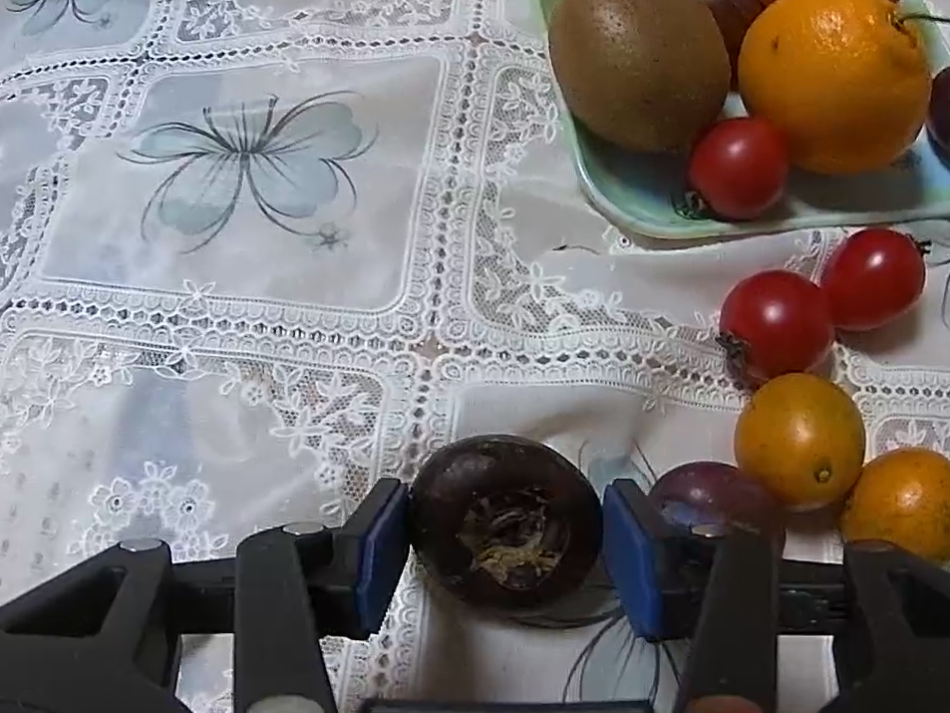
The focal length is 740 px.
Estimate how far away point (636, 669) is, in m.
0.173
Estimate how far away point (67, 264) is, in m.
0.197
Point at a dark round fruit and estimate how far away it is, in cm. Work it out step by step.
Position in the image: (502, 520)
Endpoints: (504, 436), (504, 610)
Apparent span = 610 - 436 = 174 px
True span: about 3.6 cm
Depth = focal length * true span / apparent span = 740 * 3.6 / 174 = 15.3 cm
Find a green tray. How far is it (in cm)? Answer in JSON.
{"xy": [636, 191], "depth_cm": 23.8}
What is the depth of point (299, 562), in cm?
9.1
